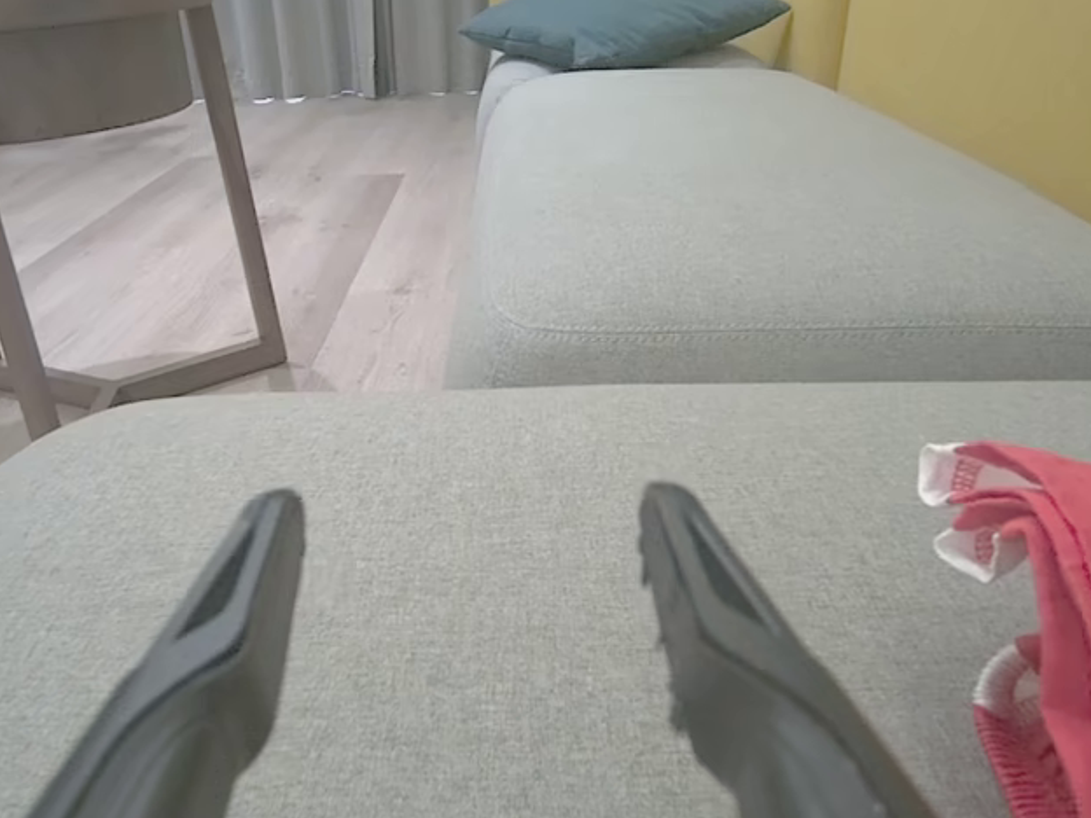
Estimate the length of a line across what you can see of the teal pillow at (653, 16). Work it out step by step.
Real size ~ 64.3 cm
Endpoints: (462, 34), (786, 5)
Size in pixels = sqrt((786 - 462)**2 + (34 - 5)**2) = 325 px
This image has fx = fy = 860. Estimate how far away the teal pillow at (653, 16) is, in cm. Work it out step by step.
Distance = focal length * real size / size in pixels = 860 * 64.3 / 325 = 170.1 cm
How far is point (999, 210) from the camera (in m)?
0.714
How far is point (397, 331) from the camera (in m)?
1.431
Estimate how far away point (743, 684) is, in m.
0.077
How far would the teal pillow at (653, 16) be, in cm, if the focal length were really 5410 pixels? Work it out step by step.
Distance = focal length * real size / size in pixels = 5410 * 64.3 / 325 = 1070.3 cm
